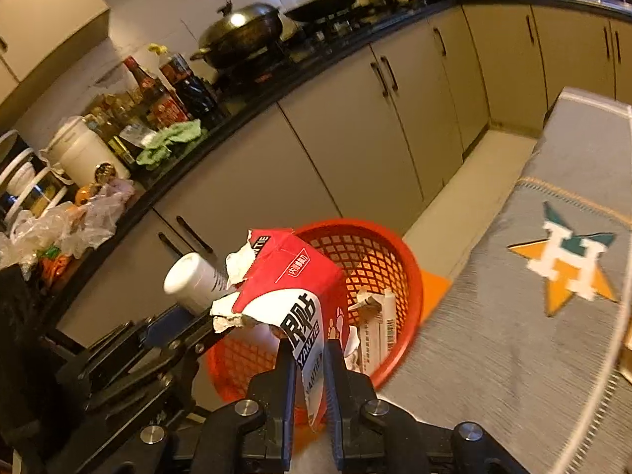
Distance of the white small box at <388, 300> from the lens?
~31.8 centimetres

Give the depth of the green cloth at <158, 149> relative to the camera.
~64.2 centimetres

